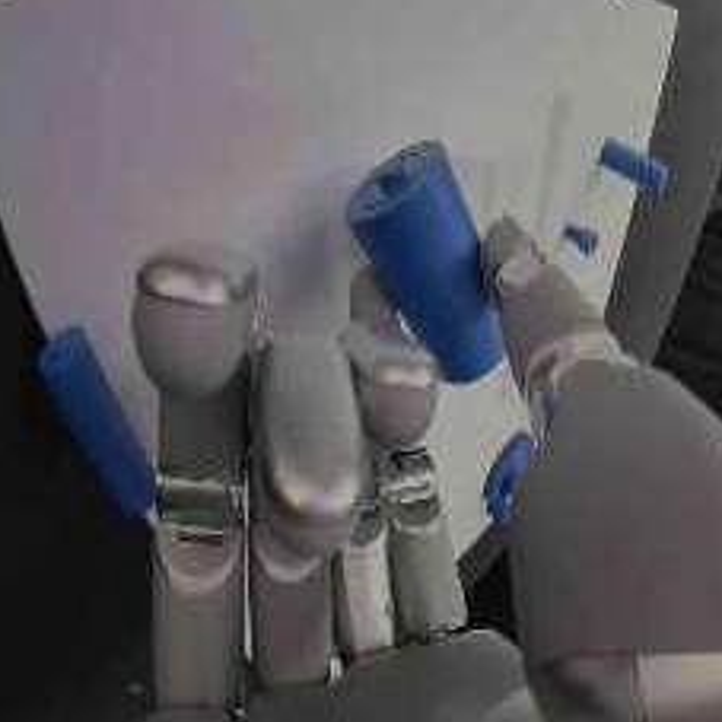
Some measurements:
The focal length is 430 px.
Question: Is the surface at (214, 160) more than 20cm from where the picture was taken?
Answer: Nope.

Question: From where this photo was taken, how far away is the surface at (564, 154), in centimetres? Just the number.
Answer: 21.3

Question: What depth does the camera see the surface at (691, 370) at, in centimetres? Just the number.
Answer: 115.2

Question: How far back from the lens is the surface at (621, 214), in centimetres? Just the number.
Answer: 30.0

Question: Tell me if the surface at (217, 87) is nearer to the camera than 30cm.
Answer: Yep.

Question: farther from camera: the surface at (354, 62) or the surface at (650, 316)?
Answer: surface at (650, 316)

